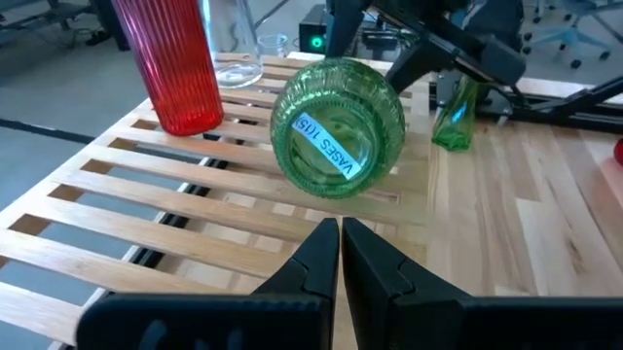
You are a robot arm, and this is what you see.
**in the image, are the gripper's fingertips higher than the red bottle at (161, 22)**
No.

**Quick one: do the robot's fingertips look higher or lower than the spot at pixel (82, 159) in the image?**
Lower.

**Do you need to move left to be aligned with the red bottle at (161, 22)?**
yes

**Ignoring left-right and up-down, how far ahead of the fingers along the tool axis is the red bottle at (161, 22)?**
Roughly 12.3 centimeters.

